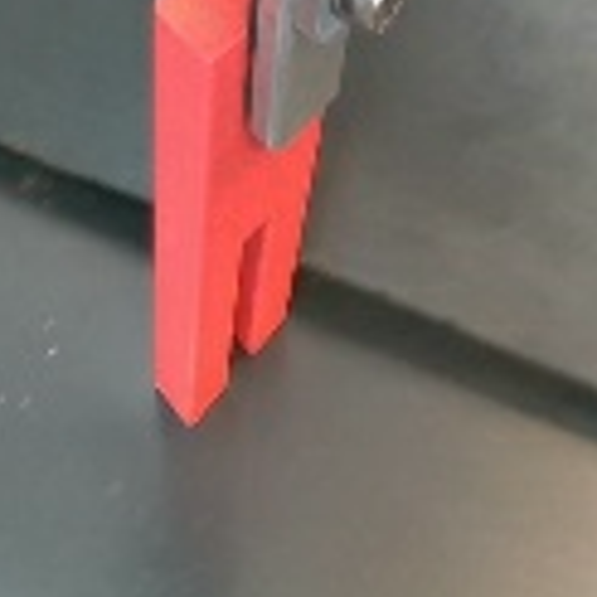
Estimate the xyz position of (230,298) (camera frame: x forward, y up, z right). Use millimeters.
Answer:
(192, 0, -17)

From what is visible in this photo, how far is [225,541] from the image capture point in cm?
19.2

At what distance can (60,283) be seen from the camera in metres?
0.221

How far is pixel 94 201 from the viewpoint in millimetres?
236

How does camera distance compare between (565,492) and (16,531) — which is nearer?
(16,531)

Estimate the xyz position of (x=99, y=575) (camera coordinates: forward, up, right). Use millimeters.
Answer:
(184, -50, -48)

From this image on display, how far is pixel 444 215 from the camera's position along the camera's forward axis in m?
0.212

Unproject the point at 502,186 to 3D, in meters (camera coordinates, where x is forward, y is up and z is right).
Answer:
(0.209, 0.023, 0.054)

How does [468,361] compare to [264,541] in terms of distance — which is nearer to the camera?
[264,541]

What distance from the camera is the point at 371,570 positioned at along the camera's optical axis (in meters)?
0.193

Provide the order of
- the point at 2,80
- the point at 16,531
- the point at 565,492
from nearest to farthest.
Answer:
1. the point at 16,531
2. the point at 565,492
3. the point at 2,80

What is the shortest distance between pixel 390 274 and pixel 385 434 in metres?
0.033

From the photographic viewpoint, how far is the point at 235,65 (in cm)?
13.6

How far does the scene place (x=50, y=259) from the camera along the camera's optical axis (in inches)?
8.83

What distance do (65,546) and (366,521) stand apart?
0.246ft

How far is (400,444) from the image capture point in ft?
0.687

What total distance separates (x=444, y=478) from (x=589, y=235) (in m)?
0.060

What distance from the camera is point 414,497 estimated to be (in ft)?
0.666

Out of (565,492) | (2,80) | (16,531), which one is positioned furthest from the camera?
(2,80)

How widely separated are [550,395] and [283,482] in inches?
3.04

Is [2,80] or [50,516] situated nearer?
[50,516]

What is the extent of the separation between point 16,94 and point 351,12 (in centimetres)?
14.8

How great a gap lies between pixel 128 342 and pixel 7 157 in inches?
2.75
